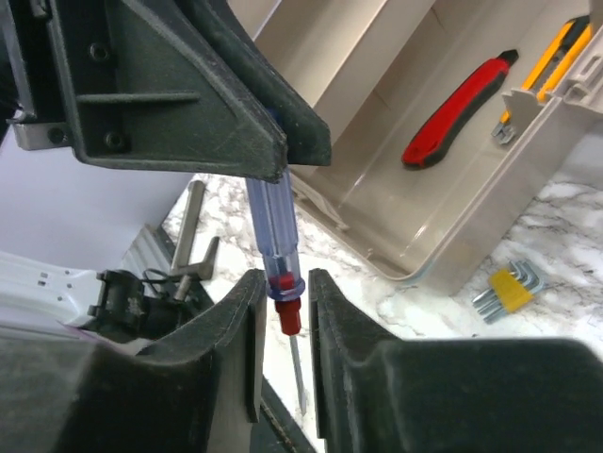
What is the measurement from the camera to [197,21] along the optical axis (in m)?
0.130

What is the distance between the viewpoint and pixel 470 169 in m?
0.372

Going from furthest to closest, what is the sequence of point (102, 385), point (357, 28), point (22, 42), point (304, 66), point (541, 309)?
point (304, 66), point (357, 28), point (541, 309), point (22, 42), point (102, 385)

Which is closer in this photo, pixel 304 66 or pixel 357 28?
pixel 357 28

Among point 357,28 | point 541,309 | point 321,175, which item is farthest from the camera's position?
point 321,175

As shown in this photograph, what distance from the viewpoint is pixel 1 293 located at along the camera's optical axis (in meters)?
0.406

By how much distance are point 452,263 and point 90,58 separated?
0.838ft

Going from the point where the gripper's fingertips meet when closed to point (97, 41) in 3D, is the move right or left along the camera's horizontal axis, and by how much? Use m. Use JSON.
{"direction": "left", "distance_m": 0.066}

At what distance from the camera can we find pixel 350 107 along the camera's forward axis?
324 millimetres

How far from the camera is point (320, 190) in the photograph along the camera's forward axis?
0.441 meters

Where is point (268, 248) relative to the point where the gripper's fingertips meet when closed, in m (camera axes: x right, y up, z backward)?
(-0.007, 0.012, 0.015)

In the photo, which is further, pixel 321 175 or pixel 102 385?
pixel 321 175

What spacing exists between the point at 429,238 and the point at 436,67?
8.46 inches

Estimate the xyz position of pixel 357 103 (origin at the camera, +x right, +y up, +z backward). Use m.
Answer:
(0.047, 0.110, -0.326)

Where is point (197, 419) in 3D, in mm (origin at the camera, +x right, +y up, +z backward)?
(-18, -31, -61)

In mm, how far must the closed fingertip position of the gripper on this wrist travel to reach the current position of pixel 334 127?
210

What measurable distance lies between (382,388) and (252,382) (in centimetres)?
8.0

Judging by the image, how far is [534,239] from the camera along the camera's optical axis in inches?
12.45

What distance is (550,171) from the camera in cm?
31.0

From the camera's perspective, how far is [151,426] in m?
0.049

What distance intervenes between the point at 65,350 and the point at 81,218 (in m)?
0.798

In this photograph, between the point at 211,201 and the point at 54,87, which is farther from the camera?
the point at 211,201

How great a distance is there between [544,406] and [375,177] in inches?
16.70

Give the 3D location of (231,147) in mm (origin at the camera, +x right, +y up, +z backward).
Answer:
(-23, 26, -117)

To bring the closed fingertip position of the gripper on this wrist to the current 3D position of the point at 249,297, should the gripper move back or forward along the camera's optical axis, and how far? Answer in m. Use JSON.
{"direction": "back", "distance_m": 0.039}

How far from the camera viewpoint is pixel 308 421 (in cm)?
38.6

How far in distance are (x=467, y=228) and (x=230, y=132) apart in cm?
20.0
